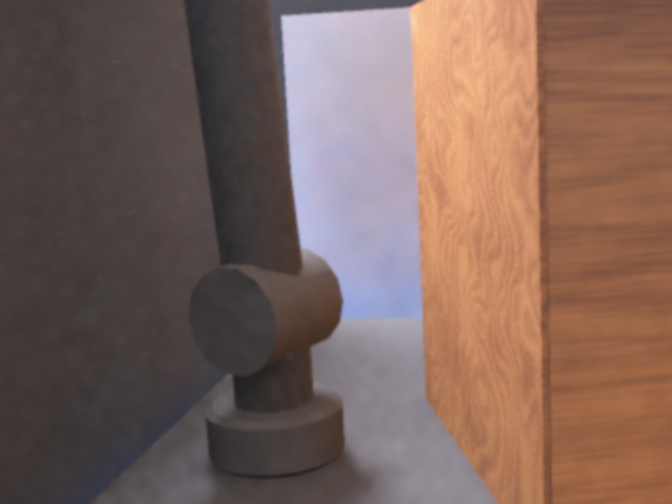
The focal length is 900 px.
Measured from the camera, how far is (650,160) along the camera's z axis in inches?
14.65

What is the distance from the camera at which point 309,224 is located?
99.2 cm

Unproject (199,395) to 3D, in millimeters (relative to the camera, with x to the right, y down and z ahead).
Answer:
(-110, 116, 732)

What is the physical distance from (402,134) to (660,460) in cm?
60.5

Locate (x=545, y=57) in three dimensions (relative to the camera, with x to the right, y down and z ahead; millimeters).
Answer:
(84, -78, 360)

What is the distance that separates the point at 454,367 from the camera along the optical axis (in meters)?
0.55

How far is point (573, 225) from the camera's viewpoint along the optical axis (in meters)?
0.37

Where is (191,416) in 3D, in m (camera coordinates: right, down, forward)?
(-0.102, 0.115, 0.638)

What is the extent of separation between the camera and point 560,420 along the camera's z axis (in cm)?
38.5

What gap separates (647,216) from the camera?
376mm

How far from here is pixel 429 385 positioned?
62.2 cm

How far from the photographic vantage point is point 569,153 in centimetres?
36.7

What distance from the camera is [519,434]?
42.3 cm
